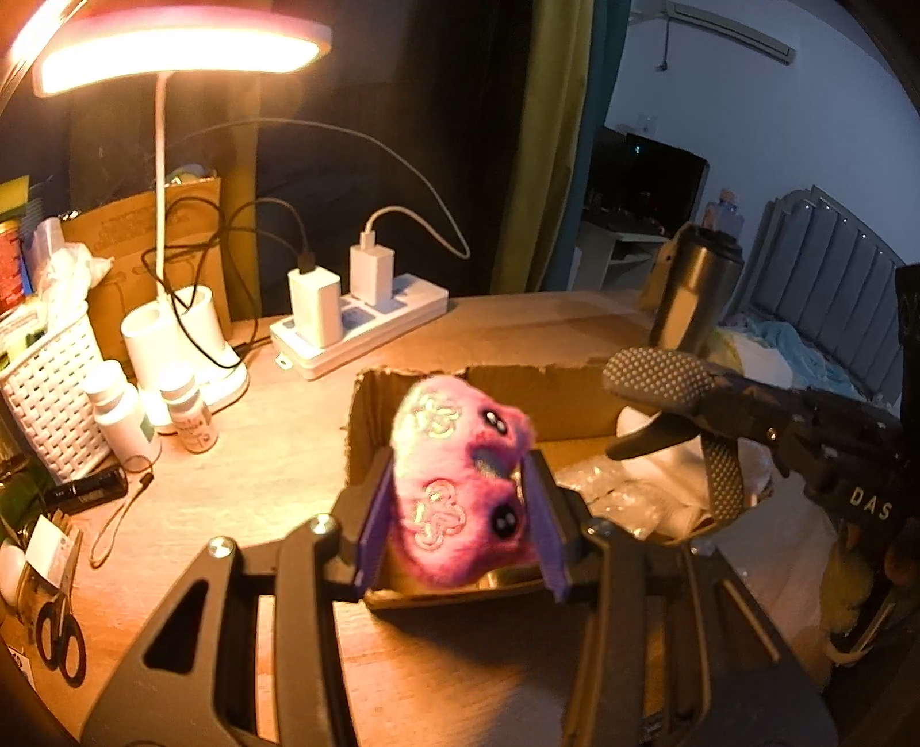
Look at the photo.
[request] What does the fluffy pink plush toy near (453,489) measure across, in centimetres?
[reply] 4cm
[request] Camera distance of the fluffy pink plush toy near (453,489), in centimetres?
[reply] 10cm
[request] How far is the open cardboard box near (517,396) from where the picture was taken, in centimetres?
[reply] 23cm
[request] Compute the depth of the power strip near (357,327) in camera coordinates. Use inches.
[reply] 12in
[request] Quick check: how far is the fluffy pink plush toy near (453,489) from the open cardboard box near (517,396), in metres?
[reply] 0.14m
